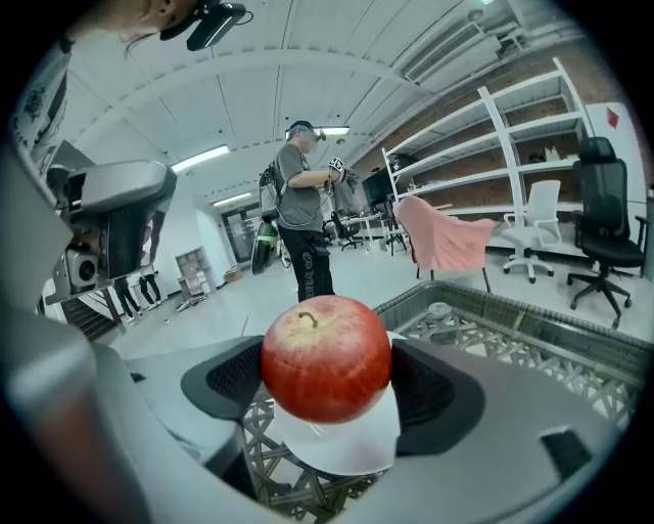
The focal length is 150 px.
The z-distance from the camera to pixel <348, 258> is 10.0 feet.
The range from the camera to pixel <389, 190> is 10.2 feet.
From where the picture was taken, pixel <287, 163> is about 2.7 feet away.
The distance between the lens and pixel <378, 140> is 9.9 feet.
